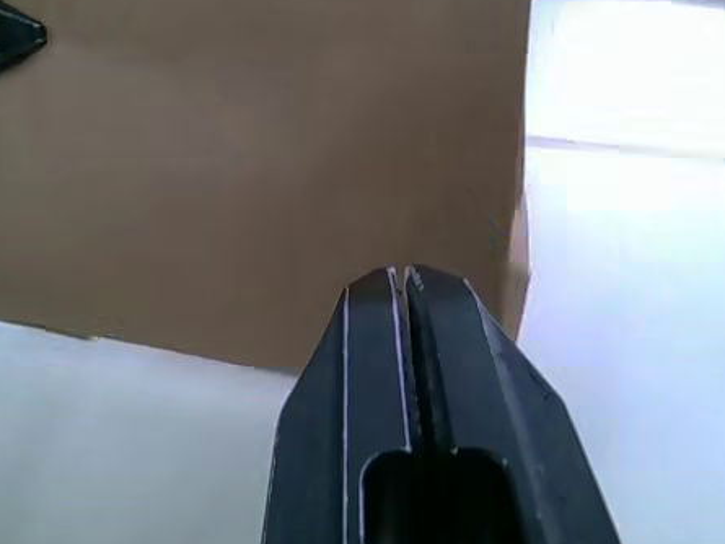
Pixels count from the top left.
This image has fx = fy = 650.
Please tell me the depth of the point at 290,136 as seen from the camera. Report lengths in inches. Approximately 5.6 in.
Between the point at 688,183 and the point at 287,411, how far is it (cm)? Approximately 27.2 cm.
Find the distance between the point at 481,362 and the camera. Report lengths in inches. Approximately 2.8 in.
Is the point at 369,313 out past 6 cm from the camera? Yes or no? Yes.
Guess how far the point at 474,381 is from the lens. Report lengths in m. Approximately 0.068 m.
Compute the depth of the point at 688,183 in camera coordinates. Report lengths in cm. Approximately 28.8 cm.
